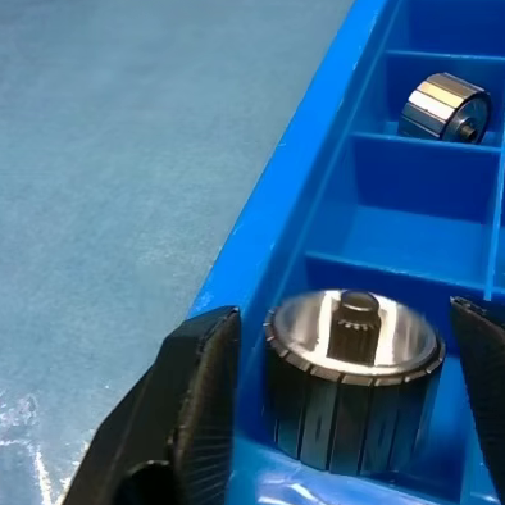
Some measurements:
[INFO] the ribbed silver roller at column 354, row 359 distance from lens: 10 cm.
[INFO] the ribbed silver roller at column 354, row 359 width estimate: 3 cm.
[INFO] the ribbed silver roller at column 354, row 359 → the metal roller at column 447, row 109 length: 13 cm.
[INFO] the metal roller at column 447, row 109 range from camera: 19 cm.
